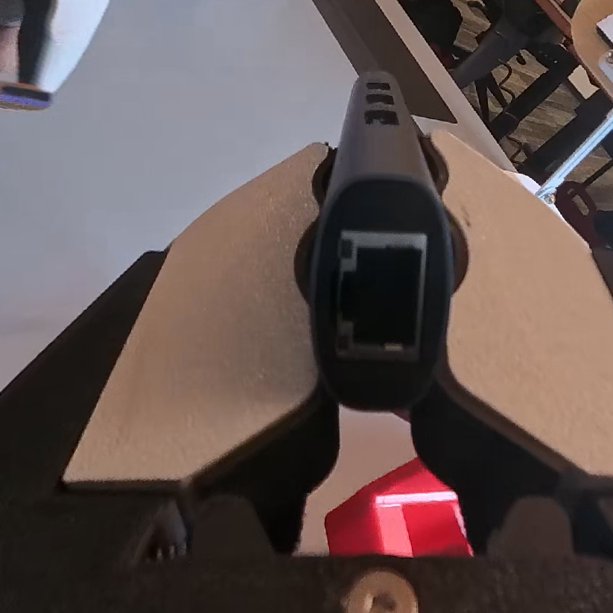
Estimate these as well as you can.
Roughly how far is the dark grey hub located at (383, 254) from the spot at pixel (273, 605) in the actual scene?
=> 3.3 cm
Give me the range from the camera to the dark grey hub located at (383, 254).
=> 6.5 cm
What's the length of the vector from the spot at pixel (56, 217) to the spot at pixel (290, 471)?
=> 22.0 cm
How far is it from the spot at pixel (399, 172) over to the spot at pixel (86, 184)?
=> 24.6 cm
